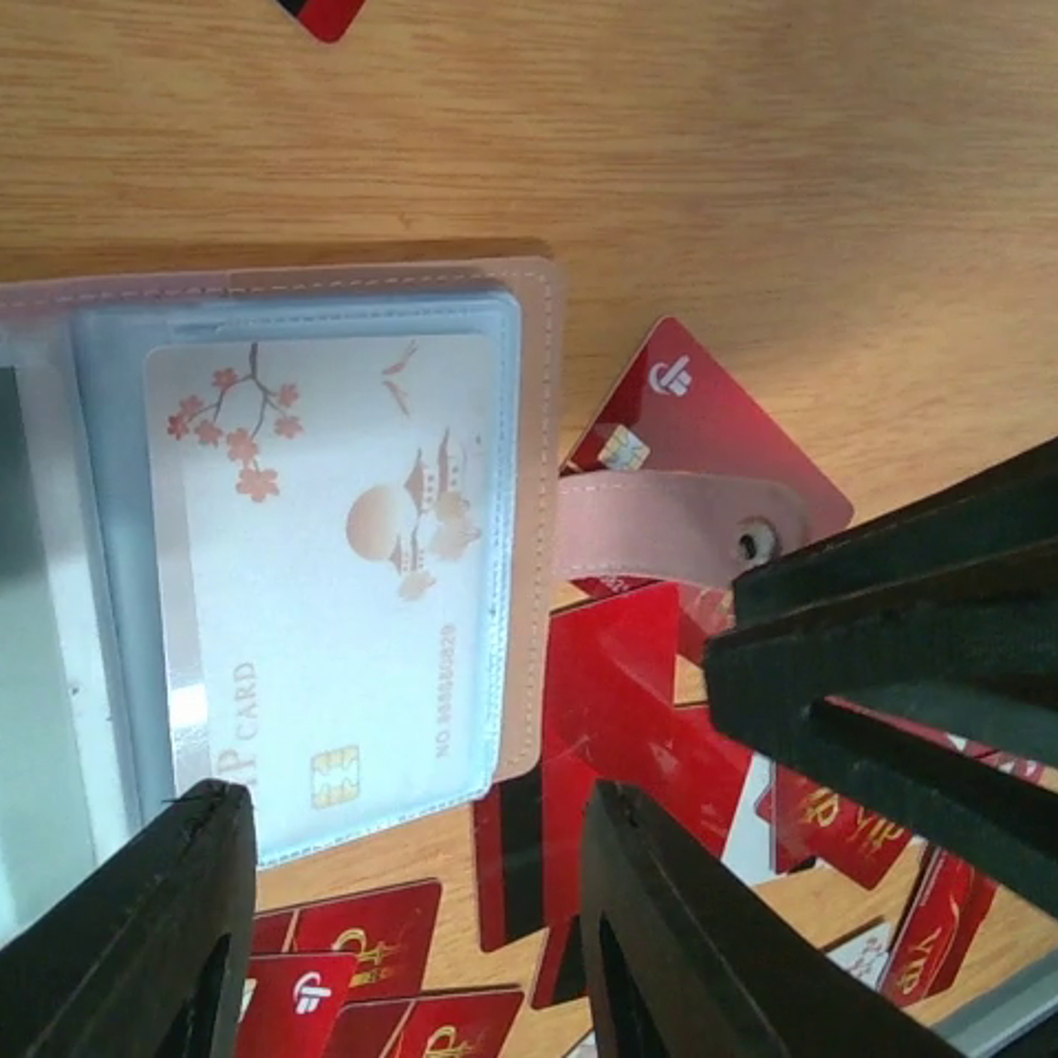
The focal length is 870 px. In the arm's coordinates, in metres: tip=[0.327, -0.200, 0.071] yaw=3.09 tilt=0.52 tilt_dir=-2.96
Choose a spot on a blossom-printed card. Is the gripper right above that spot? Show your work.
Blossom-printed card: pixel (333, 494)
Going straight down, the gripper lands at: (269, 645)
Offset right in the image ~ 0.012 m
Offset up in the image ~ 0.023 m
Image right, in the arm's axes = (cos(yaw), sin(yaw)) = (cos(3.09), sin(3.09)) = (-0.999, 0.052)
Image up, in the arm's axes = (-sin(yaw), cos(yaw)) = (-0.052, -0.999)
Move = offset right * image right + offset up * image up = 0.012 * (-0.999, 0.052) + 0.023 * (-0.052, -0.999) = (-0.013, -0.022) m
New position = tip + move = (0.327, -0.200) + (-0.013, -0.022) = (0.314, -0.222) m
Length of the move = sqrt((-0.013)**2 + (-0.022)**2) = 0.026 m
Lined up (within 0.02 m)? 0.026 >= 0.02, so no
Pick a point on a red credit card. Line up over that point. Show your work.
Red credit card: pixel (382, 926)
Going straight down, the gripper lands at: (269, 645)
Offset right in the image ~ 0.025 m
Offset up in the image ~ -0.080 m
Image right, in the arm's axes = (cos(yaw), sin(yaw)) = (cos(3.09), sin(3.09)) = (-0.999, 0.052)
Image up, in the arm's axes = (-sin(yaw), cos(yaw)) = (-0.052, -0.999)
Move = offset right * image right + offset up * image up = 0.025 * (-0.999, 0.052) + (-0.080) * (-0.052, -0.999) = (-0.021, 0.081) m
New position = tip + move = (0.327, -0.200) + (-0.021, 0.081) = (0.306, -0.119) m
Length of the move = sqrt((-0.021)**2 + 0.081**2) = 0.084 m
Lined up before moving (within 0.02 m)? 0.084 >= 0.02, so no
